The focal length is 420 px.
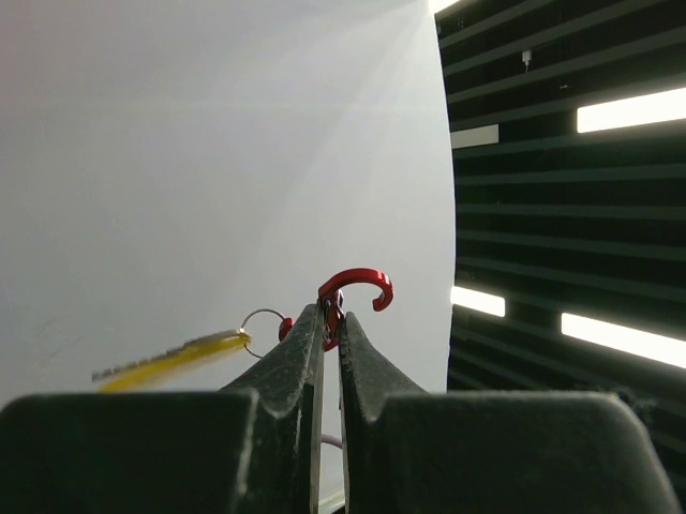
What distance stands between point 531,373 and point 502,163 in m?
1.437

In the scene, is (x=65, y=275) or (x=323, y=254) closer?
(x=65, y=275)

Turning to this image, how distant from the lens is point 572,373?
2578mm

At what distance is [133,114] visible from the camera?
23.91 inches

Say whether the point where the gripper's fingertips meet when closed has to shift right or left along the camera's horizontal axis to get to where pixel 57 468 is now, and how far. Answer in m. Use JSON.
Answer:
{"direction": "left", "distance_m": 0.018}

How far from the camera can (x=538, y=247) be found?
2548mm

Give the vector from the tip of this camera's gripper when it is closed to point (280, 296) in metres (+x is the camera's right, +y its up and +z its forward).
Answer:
(-0.096, -0.045, 0.599)

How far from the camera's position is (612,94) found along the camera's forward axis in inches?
72.04

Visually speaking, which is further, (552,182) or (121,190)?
(552,182)

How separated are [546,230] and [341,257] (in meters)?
2.064

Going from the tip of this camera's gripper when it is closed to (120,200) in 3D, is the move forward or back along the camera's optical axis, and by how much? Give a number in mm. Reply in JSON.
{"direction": "forward", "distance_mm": 462}

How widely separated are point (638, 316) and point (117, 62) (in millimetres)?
2499

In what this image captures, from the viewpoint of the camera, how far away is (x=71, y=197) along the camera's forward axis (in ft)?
1.906

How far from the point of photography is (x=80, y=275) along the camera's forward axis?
597 millimetres

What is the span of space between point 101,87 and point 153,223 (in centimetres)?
20.2

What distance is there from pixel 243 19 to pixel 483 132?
84.83 inches

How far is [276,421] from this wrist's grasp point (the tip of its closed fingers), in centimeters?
10.6

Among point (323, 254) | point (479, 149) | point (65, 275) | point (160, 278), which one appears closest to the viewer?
point (65, 275)

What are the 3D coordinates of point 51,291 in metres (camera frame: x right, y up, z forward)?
(-0.397, -0.045, 0.582)

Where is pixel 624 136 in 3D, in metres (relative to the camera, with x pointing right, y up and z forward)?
(1.274, 0.544, 1.827)

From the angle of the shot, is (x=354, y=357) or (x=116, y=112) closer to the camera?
(x=354, y=357)

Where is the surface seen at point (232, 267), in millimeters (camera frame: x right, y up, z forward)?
(-172, -12, 700)

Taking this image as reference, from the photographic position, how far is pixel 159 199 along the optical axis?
0.636 m

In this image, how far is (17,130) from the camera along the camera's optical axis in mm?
544

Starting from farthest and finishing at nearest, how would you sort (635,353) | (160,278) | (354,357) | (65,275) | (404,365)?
(635,353), (404,365), (160,278), (65,275), (354,357)

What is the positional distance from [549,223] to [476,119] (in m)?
0.757

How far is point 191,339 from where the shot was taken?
68.3cm
